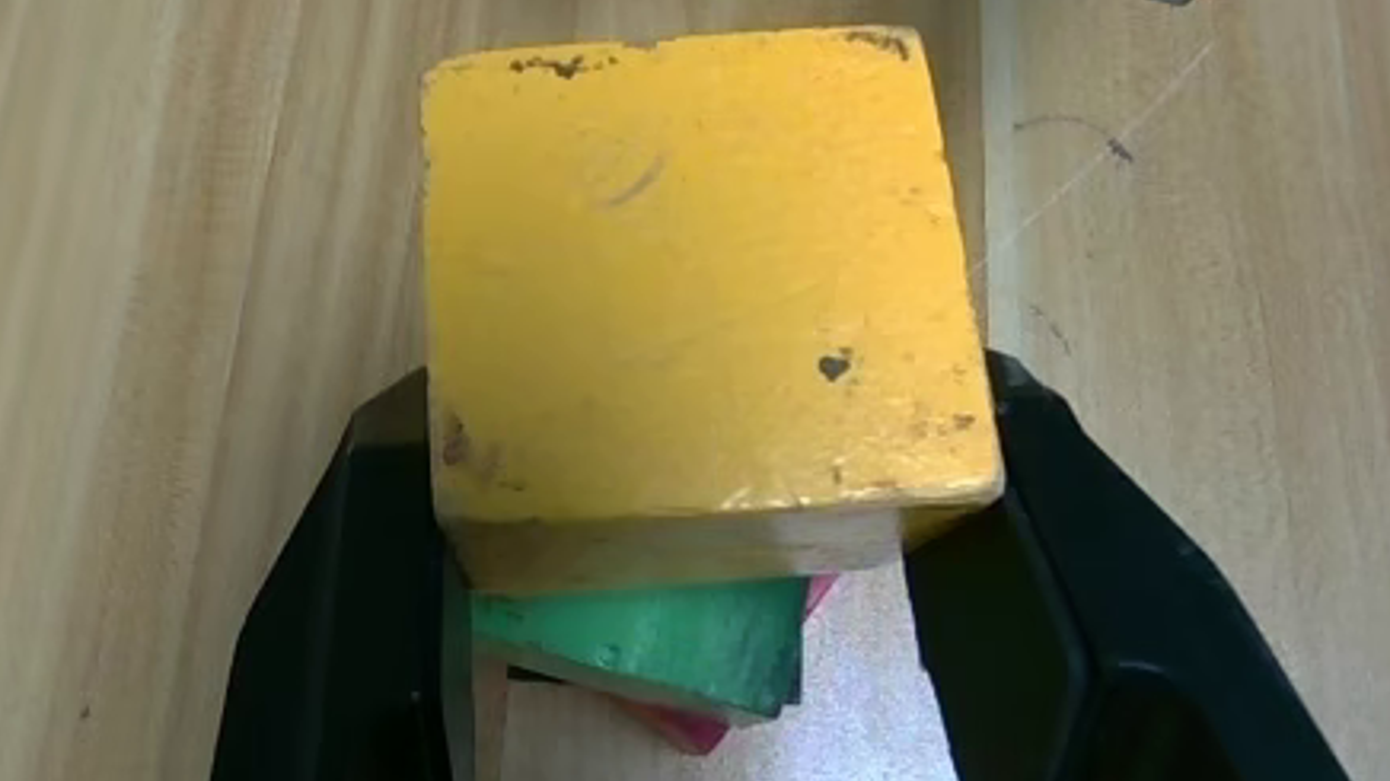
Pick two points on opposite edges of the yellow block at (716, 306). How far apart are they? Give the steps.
True span ≈ 4.1 cm
Edge pixels: (429, 326), (963, 289)
Apparent span = √((963 − 429)² + (326 − 289)²) = 535 px
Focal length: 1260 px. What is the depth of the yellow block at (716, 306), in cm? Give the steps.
Depth = focal length × true span ÷ apparent span = 1260 × 4.1 ÷ 535 = 9.7 cm
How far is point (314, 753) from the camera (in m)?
0.079
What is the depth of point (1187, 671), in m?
0.078
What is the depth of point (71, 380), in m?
0.228
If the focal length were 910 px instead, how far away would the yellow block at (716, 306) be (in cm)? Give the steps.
Depth = focal length × true span ÷ apparent span = 910 × 4.1 ÷ 535 = 7.0 cm
